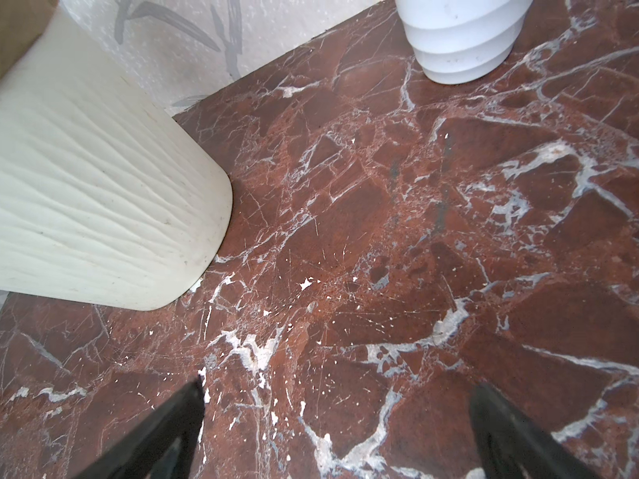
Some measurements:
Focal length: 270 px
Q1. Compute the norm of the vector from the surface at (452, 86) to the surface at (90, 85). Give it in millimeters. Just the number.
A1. 329

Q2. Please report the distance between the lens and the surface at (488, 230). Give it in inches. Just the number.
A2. 8.3

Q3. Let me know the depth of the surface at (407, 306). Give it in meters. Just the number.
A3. 0.215

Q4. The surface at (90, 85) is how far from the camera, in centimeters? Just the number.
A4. 22.4

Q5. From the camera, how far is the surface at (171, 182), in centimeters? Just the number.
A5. 28.2

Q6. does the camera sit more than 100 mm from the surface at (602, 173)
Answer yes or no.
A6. yes

